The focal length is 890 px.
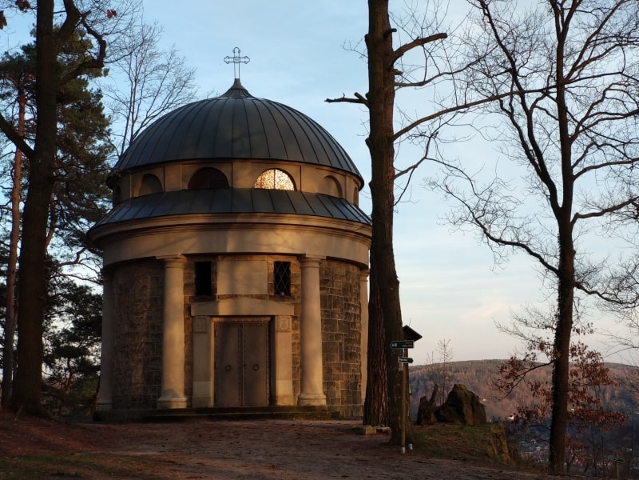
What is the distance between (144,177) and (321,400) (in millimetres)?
7932

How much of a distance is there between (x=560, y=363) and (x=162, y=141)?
12508mm

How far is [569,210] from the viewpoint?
62.8 ft

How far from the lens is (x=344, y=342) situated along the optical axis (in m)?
24.1

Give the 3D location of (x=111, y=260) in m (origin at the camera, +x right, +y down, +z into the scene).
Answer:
(-5.65, 0.55, 24.20)

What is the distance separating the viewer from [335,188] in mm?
25812

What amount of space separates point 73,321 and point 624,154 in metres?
23.9

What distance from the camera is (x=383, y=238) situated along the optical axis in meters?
14.5

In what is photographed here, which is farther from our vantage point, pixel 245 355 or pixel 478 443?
pixel 245 355

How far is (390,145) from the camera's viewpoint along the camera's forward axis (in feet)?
49.2

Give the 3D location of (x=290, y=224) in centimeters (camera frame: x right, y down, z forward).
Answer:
(-76, -40, 2309)

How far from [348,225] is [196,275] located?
4.29m

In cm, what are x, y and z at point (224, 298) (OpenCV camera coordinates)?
(-242, 150, 2278)

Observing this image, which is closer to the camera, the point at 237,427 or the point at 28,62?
the point at 237,427

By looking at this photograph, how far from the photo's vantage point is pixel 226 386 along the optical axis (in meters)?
22.8

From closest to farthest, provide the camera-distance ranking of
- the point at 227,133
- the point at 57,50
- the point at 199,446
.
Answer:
the point at 199,446 → the point at 57,50 → the point at 227,133

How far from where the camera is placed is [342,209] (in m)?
25.0

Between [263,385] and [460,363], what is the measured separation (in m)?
39.9

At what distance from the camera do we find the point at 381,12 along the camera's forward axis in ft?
49.9

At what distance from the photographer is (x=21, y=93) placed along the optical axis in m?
22.7

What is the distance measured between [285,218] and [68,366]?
60.8 feet

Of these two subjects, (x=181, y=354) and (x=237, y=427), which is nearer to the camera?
(x=237, y=427)

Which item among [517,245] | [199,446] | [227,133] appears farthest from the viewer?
[227,133]
